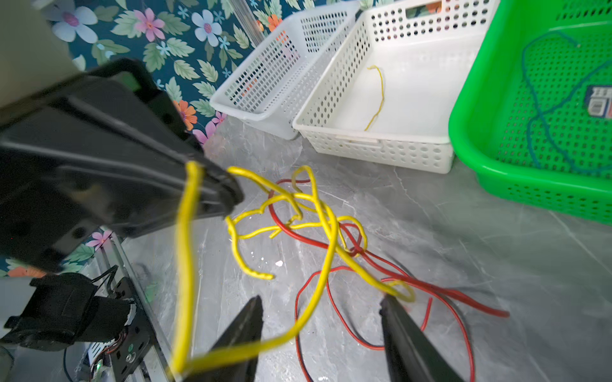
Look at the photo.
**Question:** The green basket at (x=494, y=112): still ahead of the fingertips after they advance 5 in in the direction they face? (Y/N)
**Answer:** Y

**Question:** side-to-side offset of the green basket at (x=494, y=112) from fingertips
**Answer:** For the green basket at (x=494, y=112): 22.7 cm right.

